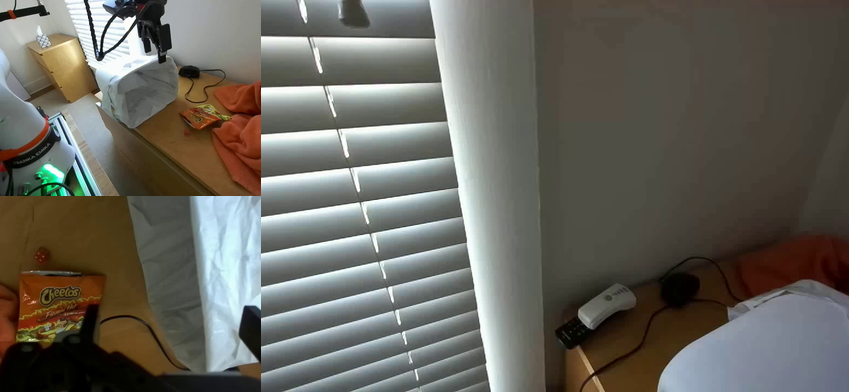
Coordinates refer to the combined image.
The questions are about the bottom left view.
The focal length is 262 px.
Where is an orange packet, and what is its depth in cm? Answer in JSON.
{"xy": [59, 305], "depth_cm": 38.3}
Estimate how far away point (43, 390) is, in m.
0.11
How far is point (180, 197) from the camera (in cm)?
34.8
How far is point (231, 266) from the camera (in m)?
0.19
